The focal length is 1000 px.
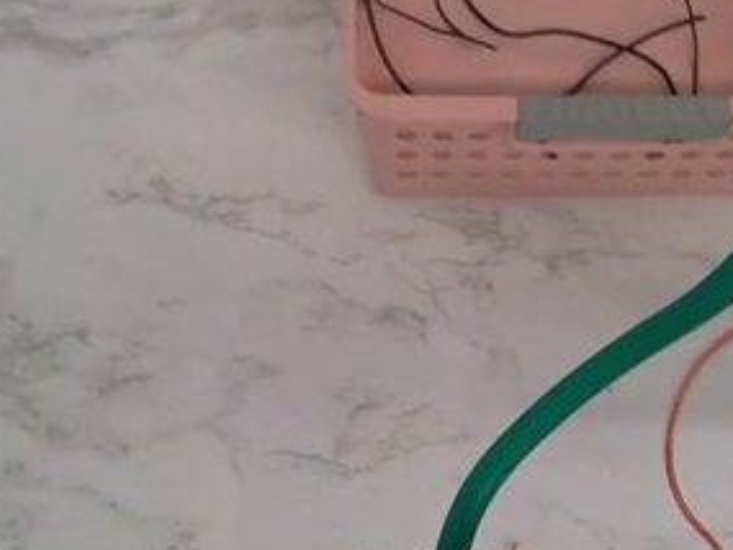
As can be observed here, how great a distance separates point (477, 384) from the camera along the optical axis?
41.2 cm

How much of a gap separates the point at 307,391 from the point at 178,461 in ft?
0.191

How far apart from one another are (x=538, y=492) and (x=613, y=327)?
0.259ft

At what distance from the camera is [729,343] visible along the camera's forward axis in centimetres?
41.4

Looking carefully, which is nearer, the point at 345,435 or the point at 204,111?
the point at 345,435

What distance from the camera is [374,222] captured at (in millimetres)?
448

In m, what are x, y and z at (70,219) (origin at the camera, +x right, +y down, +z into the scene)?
(-0.131, -0.024, 0.457)

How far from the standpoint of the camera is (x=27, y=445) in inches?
16.21

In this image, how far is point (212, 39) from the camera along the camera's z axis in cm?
49.8

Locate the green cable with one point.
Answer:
(641,353)

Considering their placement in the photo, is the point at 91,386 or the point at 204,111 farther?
the point at 204,111

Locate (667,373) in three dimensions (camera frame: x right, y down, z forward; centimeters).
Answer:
(12.5, 4.1, 41.0)

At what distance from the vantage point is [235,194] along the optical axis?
459mm

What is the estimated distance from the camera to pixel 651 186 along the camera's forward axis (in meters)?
0.437

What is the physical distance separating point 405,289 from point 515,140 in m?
0.086

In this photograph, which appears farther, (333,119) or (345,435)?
(333,119)

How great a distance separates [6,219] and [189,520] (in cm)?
16.4

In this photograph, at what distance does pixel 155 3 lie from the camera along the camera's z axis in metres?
0.509
